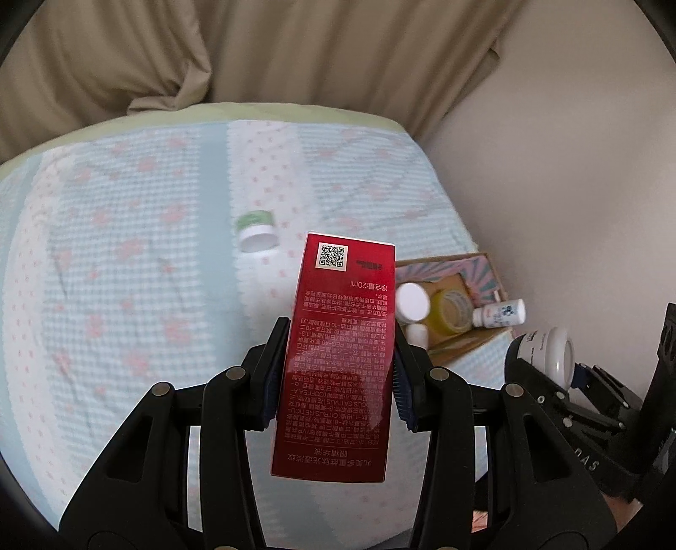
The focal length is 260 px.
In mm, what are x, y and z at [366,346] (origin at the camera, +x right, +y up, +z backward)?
(11, -29, -90)

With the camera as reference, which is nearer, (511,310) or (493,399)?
(493,399)

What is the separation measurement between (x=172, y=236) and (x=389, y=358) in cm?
43.5

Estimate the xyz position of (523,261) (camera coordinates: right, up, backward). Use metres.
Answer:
(0.582, 0.008, -0.661)

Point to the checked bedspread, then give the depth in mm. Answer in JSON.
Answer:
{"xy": [127, 296], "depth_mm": 316}

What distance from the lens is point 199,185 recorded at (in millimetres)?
440

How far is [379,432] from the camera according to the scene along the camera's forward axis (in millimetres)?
76

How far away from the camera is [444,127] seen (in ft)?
2.77

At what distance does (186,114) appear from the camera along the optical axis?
0.50 metres

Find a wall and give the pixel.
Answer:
(571, 169)

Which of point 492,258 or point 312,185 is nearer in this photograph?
point 312,185

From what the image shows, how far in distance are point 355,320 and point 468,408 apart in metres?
0.05

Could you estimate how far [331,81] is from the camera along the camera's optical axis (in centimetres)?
66.9

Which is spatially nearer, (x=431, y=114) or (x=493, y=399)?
(x=493, y=399)

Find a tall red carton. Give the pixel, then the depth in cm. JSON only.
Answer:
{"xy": [340, 351], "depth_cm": 8.8}

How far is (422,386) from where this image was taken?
0.228 feet

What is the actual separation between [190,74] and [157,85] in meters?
0.10

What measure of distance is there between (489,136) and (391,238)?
561 millimetres

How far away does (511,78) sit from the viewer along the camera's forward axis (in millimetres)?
519

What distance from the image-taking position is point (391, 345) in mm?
91
